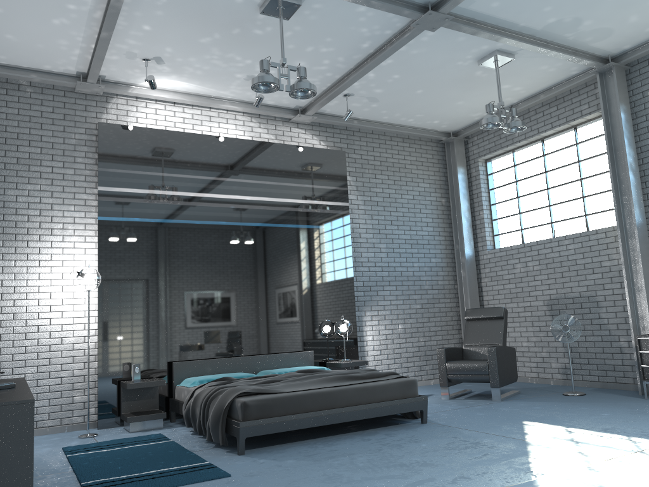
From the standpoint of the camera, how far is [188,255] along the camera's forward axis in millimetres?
6890

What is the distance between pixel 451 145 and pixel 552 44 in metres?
3.08

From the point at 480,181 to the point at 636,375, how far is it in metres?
3.69

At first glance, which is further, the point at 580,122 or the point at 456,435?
the point at 580,122

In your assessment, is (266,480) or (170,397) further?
(170,397)

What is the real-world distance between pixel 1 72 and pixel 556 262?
721 cm

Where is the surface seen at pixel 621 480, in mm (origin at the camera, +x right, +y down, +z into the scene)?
(1722, 1373, 3260)

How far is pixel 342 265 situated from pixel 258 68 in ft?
9.56

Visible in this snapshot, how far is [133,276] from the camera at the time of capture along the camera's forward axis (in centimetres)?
654

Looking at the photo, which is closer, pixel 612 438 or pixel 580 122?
pixel 612 438

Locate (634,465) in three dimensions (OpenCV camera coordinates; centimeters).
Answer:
(196, 140, 356)

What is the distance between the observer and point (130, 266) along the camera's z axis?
654cm

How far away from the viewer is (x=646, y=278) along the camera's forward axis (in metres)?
6.39

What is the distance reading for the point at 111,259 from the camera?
645cm

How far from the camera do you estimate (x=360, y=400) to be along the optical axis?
16.7 feet

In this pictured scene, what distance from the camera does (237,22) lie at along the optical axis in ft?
18.3

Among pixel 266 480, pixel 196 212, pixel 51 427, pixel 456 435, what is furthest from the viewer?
pixel 196 212

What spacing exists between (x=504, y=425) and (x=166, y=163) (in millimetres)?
4806

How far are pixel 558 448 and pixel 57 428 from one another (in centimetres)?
500

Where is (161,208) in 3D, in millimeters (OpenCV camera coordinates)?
(-1979, -419, 6815)

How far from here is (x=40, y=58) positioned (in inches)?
238

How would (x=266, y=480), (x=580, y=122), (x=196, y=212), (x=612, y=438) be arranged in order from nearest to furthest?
(x=266, y=480) → (x=612, y=438) → (x=196, y=212) → (x=580, y=122)

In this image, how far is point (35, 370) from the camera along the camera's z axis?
604 cm
